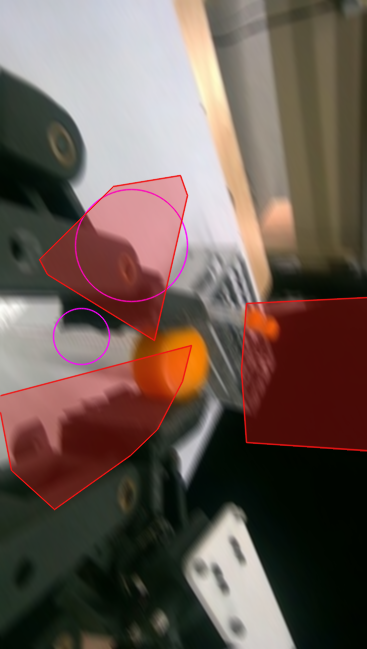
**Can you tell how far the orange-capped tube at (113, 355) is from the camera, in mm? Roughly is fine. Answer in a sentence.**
The orange-capped tube at (113, 355) has a depth from the camera of 108 millimetres.

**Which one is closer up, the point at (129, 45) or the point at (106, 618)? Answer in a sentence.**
Of the point at (129, 45) and the point at (106, 618), the shallower in depth is the point at (106, 618).

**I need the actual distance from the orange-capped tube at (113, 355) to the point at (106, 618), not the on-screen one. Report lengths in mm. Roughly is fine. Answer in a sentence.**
The estimated distance from the point at (106, 618) to the orange-capped tube at (113, 355) is 159 millimetres.

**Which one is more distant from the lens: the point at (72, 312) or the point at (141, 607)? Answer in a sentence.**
Of the pair the point at (72, 312) and the point at (141, 607), the one farther out is the point at (141, 607).

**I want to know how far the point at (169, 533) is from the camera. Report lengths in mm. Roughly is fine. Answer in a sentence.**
From the viewpoint of this photo, the point at (169, 533) is 219 millimetres away.

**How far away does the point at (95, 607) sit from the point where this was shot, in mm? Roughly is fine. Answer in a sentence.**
In this image, the depth of the point at (95, 607) is roughly 172 millimetres.

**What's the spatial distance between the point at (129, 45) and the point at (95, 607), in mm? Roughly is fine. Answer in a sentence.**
Going straight from the point at (129, 45) to the point at (95, 607) covers 441 millimetres.

